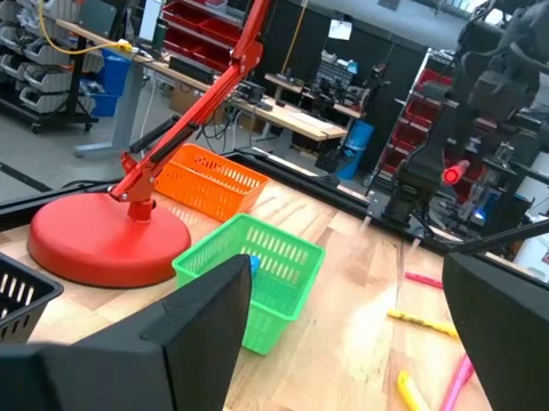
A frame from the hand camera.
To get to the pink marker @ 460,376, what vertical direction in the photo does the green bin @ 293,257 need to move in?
Down.
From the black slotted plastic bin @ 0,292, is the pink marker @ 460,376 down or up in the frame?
Down.
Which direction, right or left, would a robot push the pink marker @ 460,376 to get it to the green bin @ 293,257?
Left.
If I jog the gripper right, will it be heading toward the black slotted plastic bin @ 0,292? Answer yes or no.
No.
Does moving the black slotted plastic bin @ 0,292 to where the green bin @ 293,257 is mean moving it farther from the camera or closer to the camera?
Farther.
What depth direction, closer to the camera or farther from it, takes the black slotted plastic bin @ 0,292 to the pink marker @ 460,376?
Farther.
